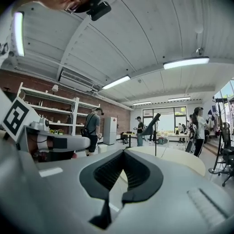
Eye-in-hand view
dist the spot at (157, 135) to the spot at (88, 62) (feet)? 16.9
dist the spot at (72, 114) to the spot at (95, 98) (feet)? 4.8
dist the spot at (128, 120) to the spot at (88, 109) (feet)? 10.0
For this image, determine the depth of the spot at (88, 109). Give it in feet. 9.8
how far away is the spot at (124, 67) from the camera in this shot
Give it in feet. 5.4
